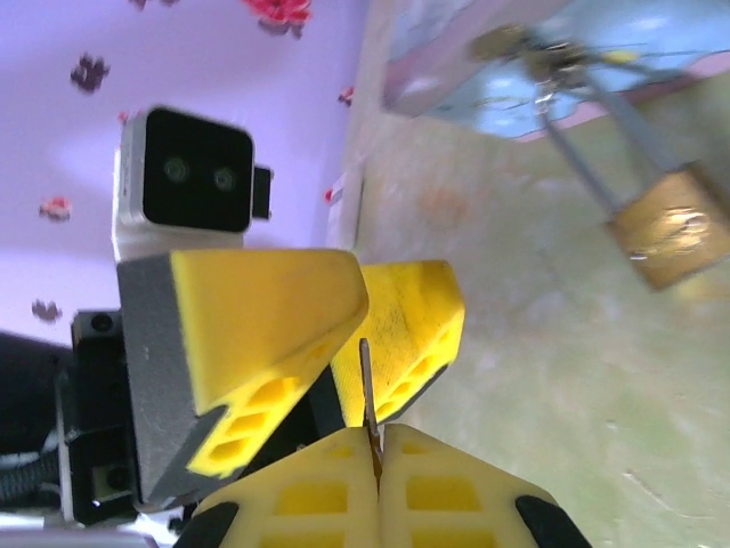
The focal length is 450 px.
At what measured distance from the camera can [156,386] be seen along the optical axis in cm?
9.5

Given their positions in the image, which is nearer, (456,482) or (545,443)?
(456,482)

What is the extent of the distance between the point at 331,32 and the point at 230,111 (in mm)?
219

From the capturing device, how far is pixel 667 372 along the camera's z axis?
0.131 meters

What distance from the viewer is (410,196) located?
0.371 meters

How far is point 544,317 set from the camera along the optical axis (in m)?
0.188

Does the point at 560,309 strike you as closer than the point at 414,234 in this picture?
Yes

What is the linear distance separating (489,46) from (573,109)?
0.194ft

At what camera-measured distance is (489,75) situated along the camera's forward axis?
15.2cm

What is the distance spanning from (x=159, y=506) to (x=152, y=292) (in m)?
0.054

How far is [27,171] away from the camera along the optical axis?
2.191ft

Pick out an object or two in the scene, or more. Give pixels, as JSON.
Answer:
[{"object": "key", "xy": [366, 383]}]

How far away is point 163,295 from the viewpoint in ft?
0.304

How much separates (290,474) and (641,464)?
11.8 cm

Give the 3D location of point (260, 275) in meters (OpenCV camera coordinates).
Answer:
(-0.021, 0.000, 0.088)

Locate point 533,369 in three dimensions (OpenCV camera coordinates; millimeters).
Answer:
(71, 40, 190)

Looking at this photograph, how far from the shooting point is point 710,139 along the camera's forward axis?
130 mm

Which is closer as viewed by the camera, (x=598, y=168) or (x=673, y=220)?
(x=673, y=220)
